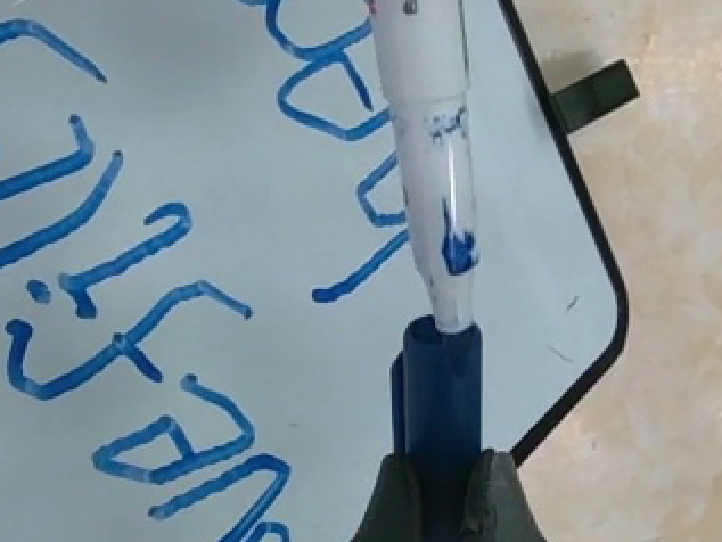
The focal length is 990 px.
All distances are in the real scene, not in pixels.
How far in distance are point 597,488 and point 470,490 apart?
0.863 ft

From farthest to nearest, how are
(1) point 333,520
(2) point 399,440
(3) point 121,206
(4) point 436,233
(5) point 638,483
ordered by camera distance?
(5) point 638,483 → (1) point 333,520 → (3) point 121,206 → (2) point 399,440 → (4) point 436,233

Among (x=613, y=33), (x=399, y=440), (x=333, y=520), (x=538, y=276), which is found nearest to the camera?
(x=399, y=440)

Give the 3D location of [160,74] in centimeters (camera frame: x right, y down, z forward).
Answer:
(-4.4, -4.3, 22.6)

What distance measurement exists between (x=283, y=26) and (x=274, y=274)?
6.1cm

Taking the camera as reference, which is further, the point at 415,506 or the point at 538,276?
the point at 538,276

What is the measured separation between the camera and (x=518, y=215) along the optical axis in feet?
0.967

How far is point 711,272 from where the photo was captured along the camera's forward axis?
344 mm

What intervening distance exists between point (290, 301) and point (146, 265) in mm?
38

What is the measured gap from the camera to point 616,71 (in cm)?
30.1

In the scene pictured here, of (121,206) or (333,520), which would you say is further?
(333,520)

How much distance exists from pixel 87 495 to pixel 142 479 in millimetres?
12

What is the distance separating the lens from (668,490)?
0.369 m

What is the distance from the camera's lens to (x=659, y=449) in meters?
0.364

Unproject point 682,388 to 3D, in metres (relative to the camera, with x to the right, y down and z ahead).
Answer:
(0.120, 0.044, 0.357)

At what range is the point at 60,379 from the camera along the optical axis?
0.205m

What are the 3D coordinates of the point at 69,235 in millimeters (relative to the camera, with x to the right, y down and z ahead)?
(-59, -7, 209)

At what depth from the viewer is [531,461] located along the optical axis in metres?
0.369

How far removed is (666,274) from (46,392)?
0.738 ft

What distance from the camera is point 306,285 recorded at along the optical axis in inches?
9.63

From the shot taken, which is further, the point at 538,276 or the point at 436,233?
the point at 538,276

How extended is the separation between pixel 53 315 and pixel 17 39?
0.055 meters

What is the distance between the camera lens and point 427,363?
0.132 meters
